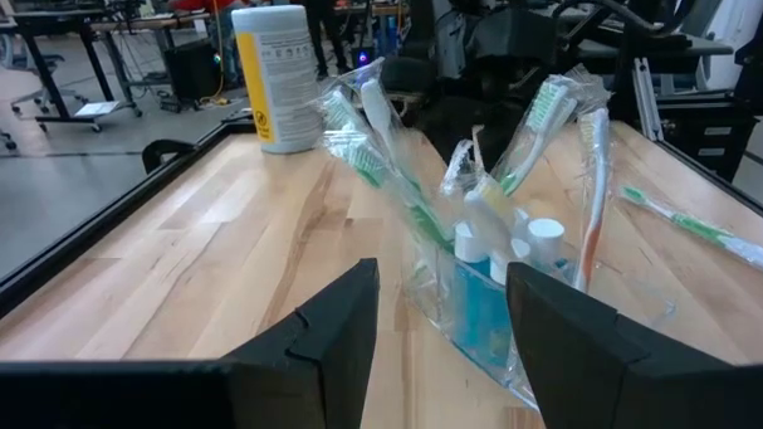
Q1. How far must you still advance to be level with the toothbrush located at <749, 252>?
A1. 239 millimeters

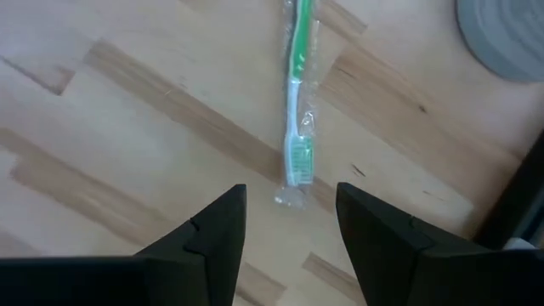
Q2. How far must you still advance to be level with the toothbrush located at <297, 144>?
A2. 66 millimeters

